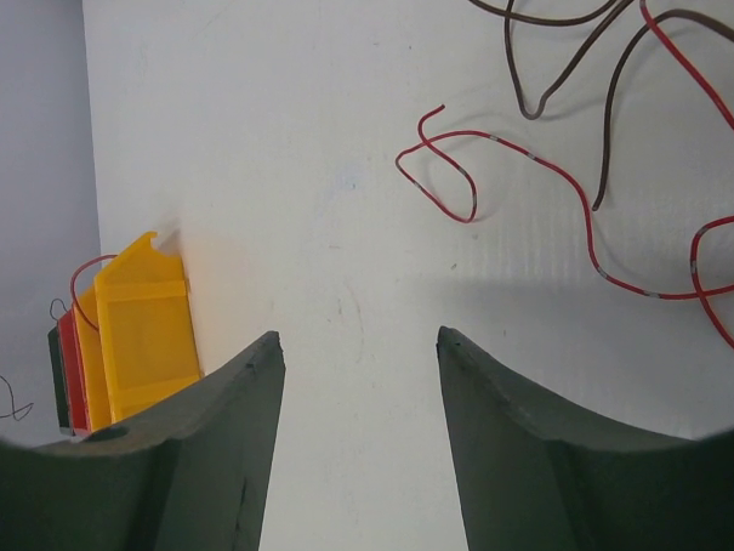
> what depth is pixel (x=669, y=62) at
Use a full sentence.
From the viewpoint of this photo, pixel (x=669, y=62) is 13.9 cm away.
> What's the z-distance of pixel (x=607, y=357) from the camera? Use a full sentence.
Pixel (x=607, y=357) has a depth from the camera of 15.8 cm.
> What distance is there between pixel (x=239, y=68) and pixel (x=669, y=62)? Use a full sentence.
From pixel (x=239, y=68) to pixel (x=669, y=62) it is 28.2 cm.
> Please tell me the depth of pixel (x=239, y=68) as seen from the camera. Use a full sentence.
Relative to the camera, pixel (x=239, y=68) sits at a depth of 33.8 cm.
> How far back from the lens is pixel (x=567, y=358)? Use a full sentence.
Looking through the camera, pixel (x=567, y=358) is about 16.8 cm away.
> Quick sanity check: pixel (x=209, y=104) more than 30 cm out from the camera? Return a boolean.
True
